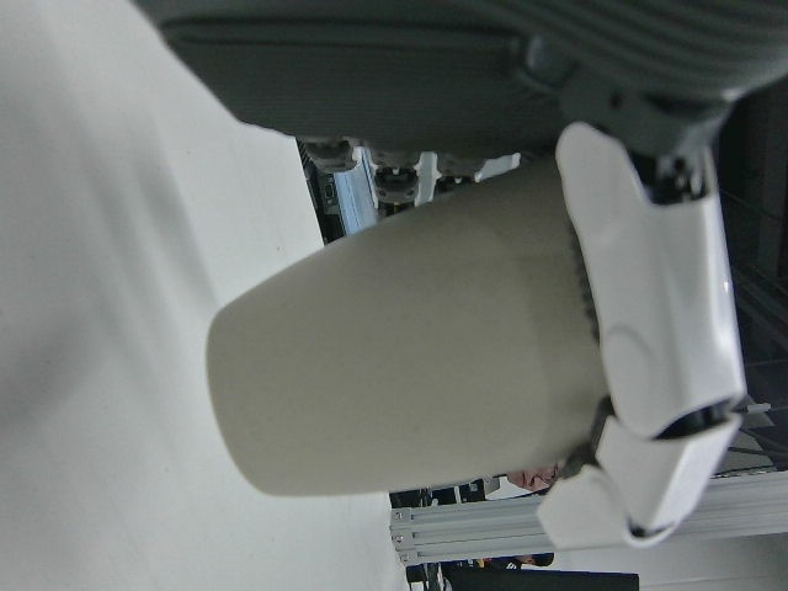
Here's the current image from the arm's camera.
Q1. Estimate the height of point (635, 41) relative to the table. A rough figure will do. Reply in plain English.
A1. Relative to the table, the height of point (635, 41) is 16 centimetres.

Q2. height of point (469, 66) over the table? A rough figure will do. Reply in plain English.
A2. Relative to the table, the height of point (469, 66) is 15 centimetres.

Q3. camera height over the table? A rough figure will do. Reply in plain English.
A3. The camera is 14 centimetres above the table.

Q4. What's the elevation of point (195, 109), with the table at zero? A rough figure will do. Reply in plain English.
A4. Point (195, 109) is 0 centimetres above the table.

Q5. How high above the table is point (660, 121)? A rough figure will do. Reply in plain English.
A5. Measured up from the table, point (660, 121) is at 17 centimetres.

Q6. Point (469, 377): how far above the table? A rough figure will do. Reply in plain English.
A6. Measured up from the table, point (469, 377) is at 14 centimetres.

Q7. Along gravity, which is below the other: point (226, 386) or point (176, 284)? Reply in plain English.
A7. Of point (226, 386) and point (176, 284), point (176, 284) is lower.

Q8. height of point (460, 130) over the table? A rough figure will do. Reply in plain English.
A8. Measured up from the table, point (460, 130) is at 15 centimetres.

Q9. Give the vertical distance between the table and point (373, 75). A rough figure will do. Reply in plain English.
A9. Relative to the table, the height of point (373, 75) is 13 centimetres.

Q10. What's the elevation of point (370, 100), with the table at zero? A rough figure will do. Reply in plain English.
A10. Measured up from the table, point (370, 100) is at 13 centimetres.

